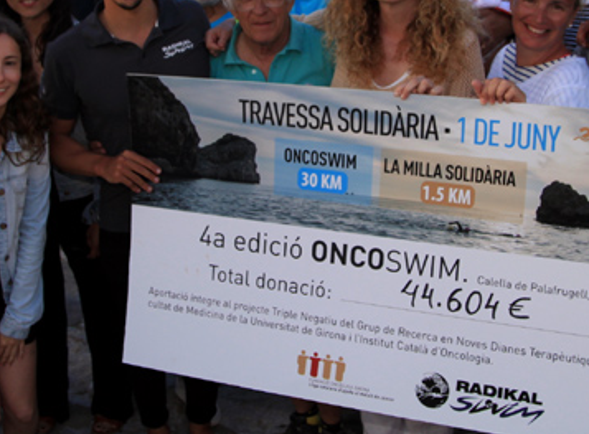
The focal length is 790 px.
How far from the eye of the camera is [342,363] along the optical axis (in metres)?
3.05

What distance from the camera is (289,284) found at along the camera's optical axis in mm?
3037

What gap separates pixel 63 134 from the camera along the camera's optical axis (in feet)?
10.8

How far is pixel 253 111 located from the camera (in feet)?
9.55

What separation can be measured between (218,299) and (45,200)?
2.67ft

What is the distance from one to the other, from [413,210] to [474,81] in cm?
54

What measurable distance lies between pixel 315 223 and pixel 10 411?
1544 mm

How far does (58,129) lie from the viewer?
328 cm

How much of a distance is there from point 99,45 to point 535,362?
6.74ft

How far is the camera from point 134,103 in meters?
3.02

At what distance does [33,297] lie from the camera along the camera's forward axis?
10.7 feet

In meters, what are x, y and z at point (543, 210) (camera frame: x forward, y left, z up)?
(2.66, -0.84, 0.03)

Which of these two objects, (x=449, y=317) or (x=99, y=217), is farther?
(x=99, y=217)

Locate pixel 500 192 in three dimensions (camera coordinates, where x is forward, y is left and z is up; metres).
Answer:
(2.69, -0.70, 0.09)

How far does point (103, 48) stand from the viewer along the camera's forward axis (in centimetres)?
318

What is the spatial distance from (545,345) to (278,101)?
126 centimetres

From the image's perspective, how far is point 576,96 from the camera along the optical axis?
2.77 m

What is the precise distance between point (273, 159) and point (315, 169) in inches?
6.7

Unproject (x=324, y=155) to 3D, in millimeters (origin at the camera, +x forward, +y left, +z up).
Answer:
(2872, -109, 227)

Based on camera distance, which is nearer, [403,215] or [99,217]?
[403,215]
